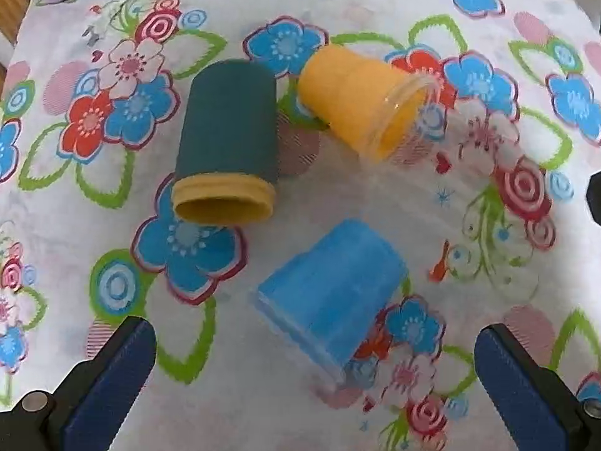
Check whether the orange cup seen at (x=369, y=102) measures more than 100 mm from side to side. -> no
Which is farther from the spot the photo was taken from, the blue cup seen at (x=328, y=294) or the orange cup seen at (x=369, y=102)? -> the orange cup
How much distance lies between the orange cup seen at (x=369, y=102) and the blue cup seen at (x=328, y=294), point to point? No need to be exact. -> roughly 5 in
